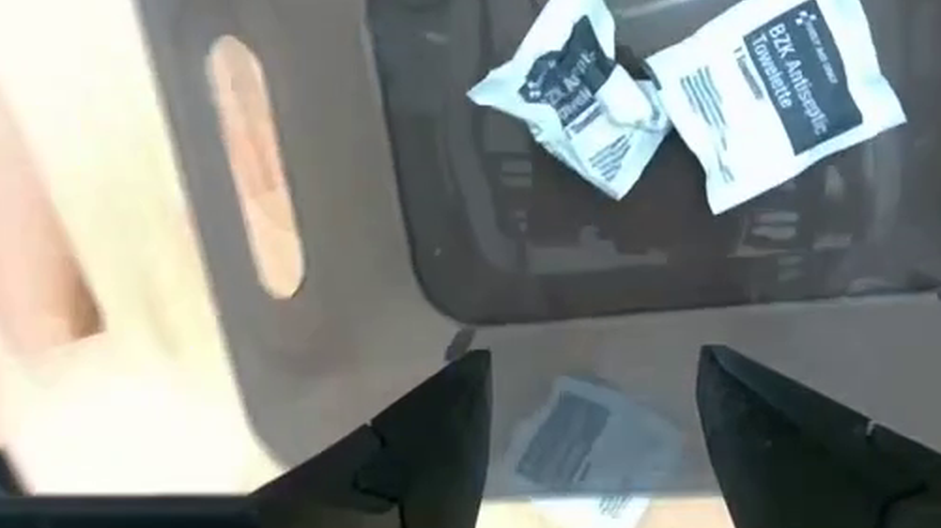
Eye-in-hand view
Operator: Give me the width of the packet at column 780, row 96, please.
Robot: 5.2 cm
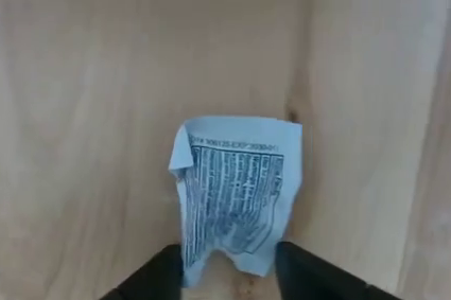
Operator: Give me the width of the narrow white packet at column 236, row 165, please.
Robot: 3.2 cm
